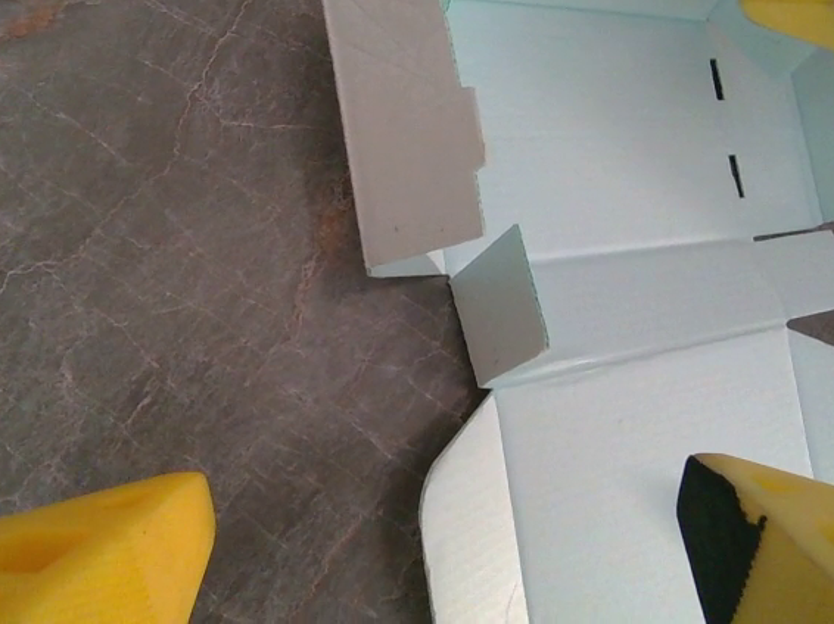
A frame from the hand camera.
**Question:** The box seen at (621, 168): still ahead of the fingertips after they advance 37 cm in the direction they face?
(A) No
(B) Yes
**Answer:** A

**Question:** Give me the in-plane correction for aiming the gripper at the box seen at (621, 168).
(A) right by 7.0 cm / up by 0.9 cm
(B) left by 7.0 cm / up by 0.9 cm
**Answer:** A

